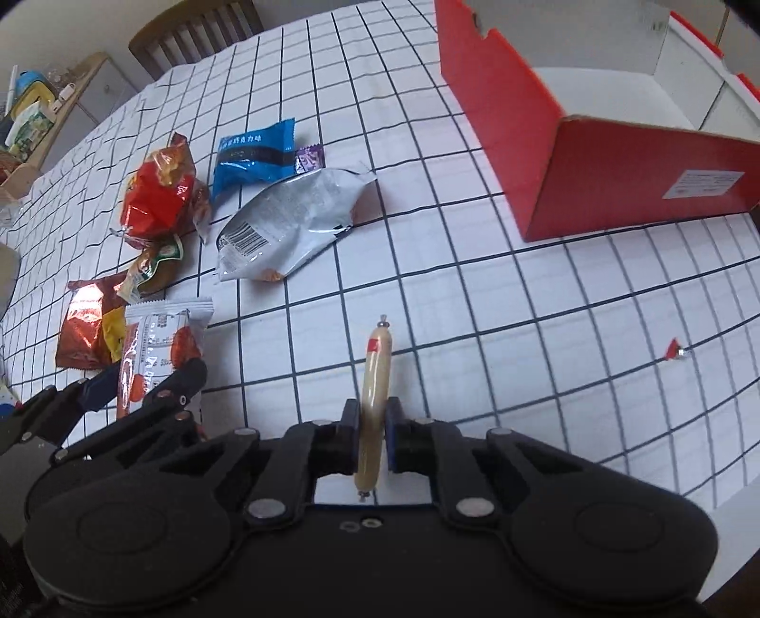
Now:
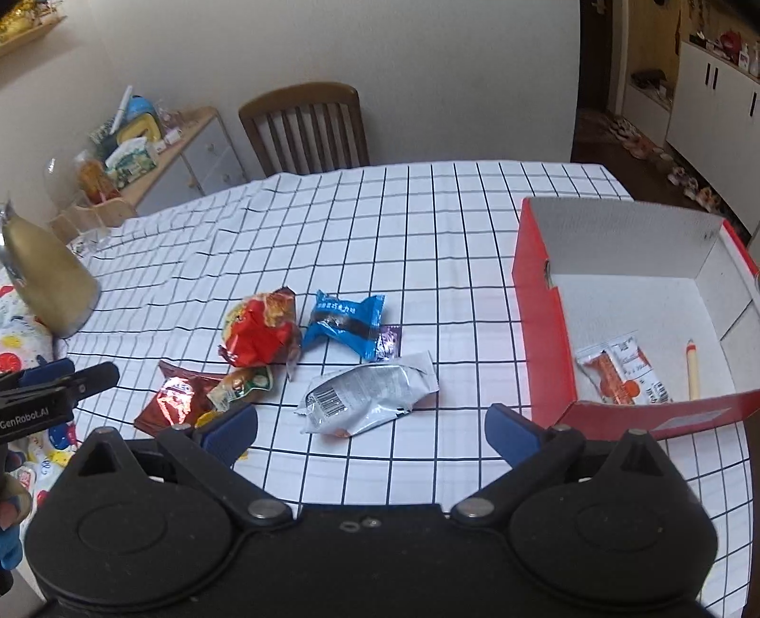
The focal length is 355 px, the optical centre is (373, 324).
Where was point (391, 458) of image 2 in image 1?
[340, 290]
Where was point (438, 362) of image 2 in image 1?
[374, 168]
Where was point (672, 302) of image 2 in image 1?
[635, 92]
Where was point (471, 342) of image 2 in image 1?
[409, 141]
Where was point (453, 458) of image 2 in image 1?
[422, 270]
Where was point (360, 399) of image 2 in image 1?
[285, 228]
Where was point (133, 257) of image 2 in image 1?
[44, 210]
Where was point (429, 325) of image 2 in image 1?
[354, 137]
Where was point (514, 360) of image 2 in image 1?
[468, 149]
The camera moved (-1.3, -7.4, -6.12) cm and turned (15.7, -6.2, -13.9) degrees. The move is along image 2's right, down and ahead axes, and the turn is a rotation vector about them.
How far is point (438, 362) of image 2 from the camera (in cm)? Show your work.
In image 1: (374, 168)
Lens distortion: too large to triangulate
Estimated depth ~ 32.7 cm
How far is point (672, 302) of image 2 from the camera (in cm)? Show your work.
In image 1: (635, 92)
Lens distortion: too large to triangulate
Estimated depth ~ 30.3 cm
